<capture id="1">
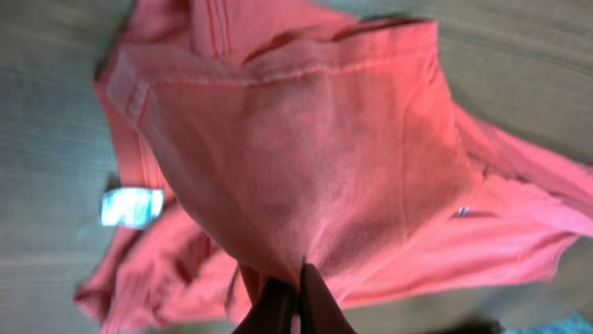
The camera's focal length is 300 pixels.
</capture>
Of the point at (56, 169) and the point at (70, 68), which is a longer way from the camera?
the point at (56, 169)
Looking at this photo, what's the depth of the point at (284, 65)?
7.1 in
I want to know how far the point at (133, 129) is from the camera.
6.8 in
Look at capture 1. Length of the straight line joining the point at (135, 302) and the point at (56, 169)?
4.9 in
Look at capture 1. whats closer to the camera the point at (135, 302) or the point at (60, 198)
the point at (60, 198)
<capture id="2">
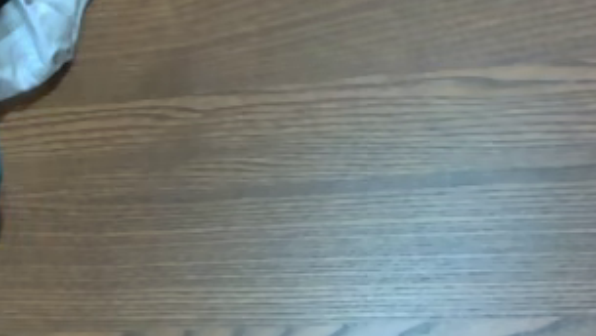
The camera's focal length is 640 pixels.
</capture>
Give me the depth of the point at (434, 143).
16.9 in
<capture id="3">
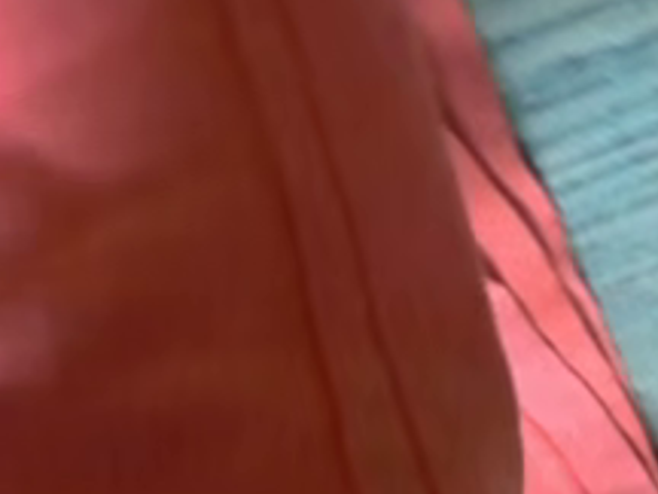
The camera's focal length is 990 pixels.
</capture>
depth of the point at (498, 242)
6.2 in
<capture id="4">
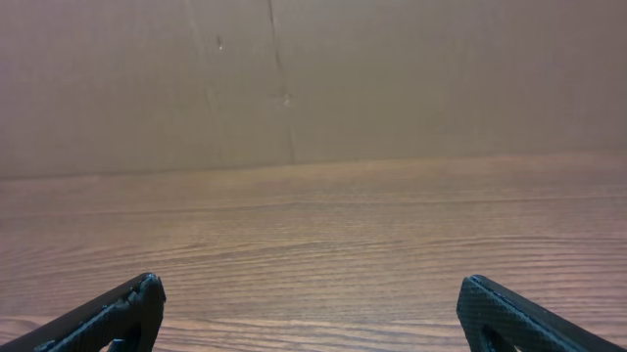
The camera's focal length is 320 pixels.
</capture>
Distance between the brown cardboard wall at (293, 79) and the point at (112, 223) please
15.2 in
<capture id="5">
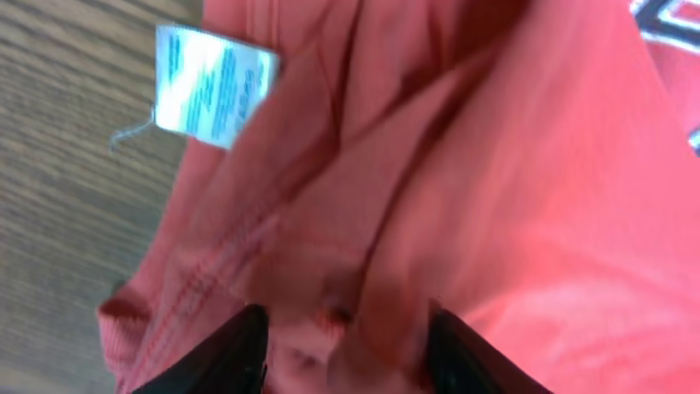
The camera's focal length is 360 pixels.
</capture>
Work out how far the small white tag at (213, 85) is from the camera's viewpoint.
4.4 in
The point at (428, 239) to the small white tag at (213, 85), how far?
3.2 in
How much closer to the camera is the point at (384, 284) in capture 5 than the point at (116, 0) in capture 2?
14.4 in
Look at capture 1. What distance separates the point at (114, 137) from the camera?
6.8 in
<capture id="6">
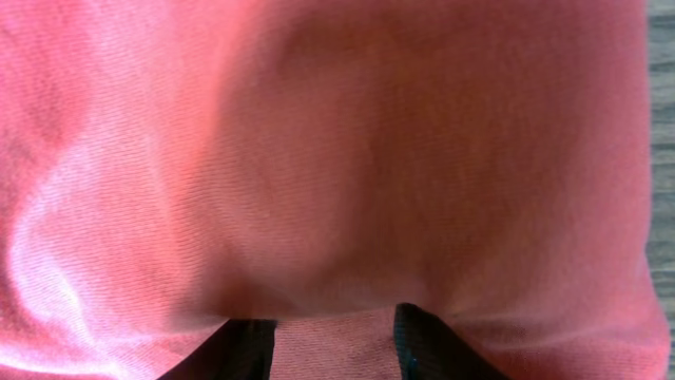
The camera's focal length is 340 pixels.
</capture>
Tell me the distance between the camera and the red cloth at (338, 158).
3.0 in
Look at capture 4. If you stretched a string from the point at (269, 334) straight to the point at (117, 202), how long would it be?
17.1 in
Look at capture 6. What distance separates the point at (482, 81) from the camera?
2.9 in
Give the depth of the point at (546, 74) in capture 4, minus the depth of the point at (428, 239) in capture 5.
16.3 in
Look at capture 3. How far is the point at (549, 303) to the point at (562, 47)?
1.8 in
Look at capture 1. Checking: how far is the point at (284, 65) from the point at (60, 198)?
6.3 in
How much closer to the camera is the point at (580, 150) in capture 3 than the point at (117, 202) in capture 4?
16.8 in
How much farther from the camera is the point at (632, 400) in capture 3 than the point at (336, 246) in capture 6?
4.0 in
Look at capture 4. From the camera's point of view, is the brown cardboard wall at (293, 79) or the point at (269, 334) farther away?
the brown cardboard wall at (293, 79)
